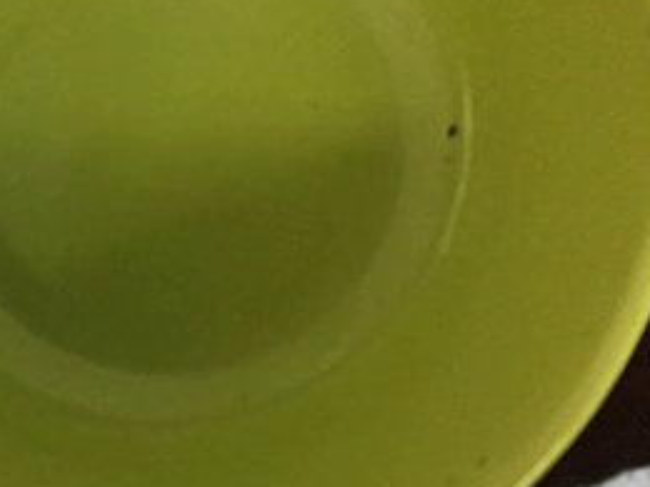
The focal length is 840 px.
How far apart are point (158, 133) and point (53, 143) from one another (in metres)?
0.02

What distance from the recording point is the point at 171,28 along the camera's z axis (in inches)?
4.71

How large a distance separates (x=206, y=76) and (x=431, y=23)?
0.03 metres

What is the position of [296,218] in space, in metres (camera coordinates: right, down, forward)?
(-0.004, -0.003, 0.117)

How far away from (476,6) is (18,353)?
78mm

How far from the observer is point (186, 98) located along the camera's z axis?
0.391 feet

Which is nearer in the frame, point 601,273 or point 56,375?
point 601,273

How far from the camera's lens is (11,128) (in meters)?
0.12

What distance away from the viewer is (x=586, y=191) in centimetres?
8.5

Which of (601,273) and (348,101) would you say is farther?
(348,101)

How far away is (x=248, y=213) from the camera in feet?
0.39

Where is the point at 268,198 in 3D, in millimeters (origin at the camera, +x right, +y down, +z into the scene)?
(-8, -6, 118)

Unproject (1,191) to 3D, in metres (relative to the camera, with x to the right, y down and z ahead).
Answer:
(-0.047, -0.008, 0.116)

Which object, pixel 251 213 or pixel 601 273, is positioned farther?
pixel 251 213

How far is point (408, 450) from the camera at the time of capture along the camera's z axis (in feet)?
0.28

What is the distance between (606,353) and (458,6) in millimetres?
55

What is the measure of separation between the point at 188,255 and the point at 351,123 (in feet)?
0.10

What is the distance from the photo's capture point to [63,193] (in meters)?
0.12

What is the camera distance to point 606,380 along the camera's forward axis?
0.235ft

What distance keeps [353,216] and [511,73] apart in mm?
30

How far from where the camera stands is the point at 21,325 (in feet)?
0.38
